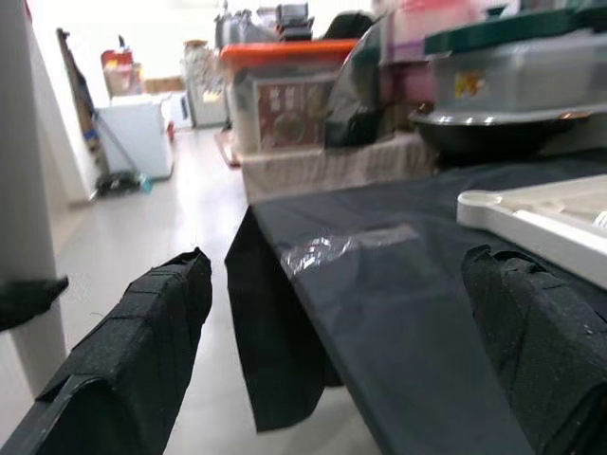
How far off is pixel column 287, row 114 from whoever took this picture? Somewhere near 106.0 cm.
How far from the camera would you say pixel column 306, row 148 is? Estimated at 110.1 cm.
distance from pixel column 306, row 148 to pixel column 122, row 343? 106.2 cm
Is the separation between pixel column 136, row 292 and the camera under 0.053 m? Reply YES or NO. NO
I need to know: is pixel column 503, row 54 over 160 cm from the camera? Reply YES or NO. NO
